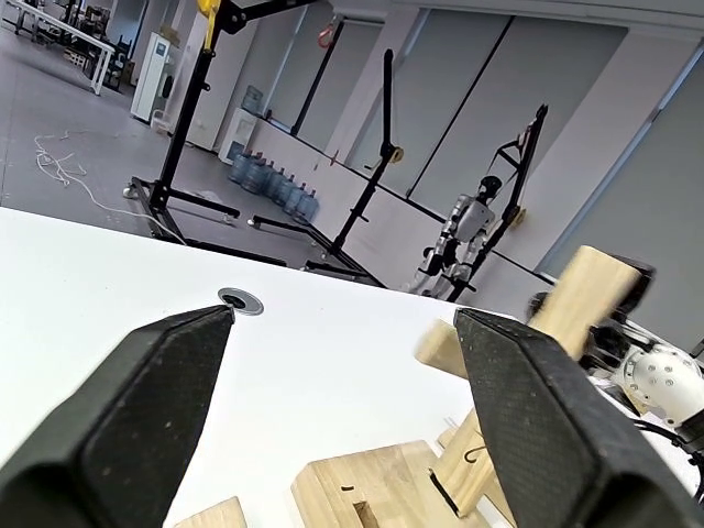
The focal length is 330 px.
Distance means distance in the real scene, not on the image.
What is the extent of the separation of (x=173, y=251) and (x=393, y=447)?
1.201ft

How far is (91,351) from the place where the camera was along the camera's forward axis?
25.2 cm

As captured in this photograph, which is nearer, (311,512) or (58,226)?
(311,512)

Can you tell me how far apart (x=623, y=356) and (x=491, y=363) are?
245 millimetres

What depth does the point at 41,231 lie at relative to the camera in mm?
342

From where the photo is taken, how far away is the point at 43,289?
27.8 centimetres

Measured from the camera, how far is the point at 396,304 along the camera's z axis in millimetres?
736

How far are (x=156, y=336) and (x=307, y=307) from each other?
0.43 metres

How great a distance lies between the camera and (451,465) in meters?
0.26

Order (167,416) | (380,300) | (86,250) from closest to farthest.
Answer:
(167,416)
(86,250)
(380,300)

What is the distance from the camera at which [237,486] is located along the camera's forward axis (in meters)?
0.22

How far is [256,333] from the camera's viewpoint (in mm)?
377

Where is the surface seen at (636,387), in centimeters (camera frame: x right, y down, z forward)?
(26.5, 9.3, 31.0)

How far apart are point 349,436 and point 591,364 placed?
0.689 ft

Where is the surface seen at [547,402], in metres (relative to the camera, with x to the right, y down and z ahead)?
(0.034, 0.020, 0.058)

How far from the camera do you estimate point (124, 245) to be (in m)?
0.40

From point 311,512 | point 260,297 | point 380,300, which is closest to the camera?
point 311,512

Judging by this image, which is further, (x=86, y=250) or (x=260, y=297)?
(x=260, y=297)

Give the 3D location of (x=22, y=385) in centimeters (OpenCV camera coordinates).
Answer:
(-20.3, 6.0, 20.4)

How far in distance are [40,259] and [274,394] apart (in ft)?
0.82

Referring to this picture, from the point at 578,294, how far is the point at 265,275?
16.13 inches

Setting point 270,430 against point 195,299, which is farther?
point 195,299

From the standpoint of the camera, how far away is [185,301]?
0.36 meters
